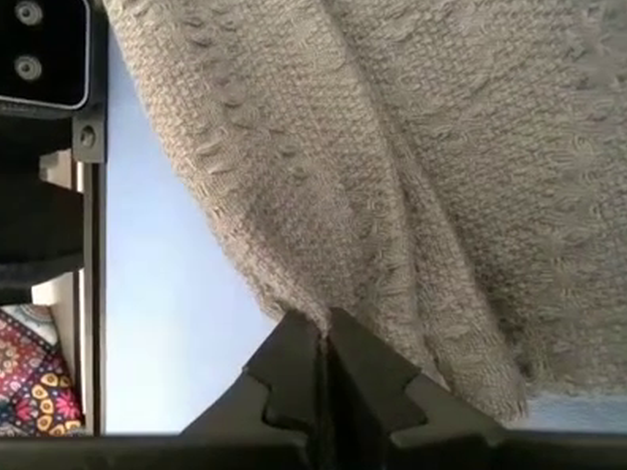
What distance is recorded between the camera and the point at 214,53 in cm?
12.6

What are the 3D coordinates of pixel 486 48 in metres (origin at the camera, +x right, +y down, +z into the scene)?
(0.036, -0.040, 0.113)

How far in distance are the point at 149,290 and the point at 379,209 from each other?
0.351ft

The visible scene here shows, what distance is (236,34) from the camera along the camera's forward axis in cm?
12.8

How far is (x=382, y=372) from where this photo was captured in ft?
0.245

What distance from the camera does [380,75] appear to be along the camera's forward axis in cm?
12.5

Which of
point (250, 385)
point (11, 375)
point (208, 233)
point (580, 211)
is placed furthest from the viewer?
point (11, 375)

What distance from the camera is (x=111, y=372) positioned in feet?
0.674

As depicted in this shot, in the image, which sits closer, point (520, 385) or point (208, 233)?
point (520, 385)

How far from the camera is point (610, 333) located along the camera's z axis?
10.5 cm

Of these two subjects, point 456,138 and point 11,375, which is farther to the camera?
point 11,375

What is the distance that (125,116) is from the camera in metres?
0.194

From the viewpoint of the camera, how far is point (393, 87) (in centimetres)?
12.3

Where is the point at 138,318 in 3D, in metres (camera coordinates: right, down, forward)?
(-0.068, 0.033, 0.193)

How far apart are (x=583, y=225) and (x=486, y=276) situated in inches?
0.83

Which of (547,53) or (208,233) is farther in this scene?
(208,233)

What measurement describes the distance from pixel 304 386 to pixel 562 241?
6.7 centimetres

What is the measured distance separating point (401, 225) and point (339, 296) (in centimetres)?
2.1

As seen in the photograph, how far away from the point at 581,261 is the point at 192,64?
3.82 inches

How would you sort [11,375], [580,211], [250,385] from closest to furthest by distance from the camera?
[250,385] → [580,211] → [11,375]

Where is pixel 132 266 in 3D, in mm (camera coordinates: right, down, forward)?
(-71, 12, 195)

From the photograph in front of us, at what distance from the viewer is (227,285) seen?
163 millimetres

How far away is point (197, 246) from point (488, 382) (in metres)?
0.101
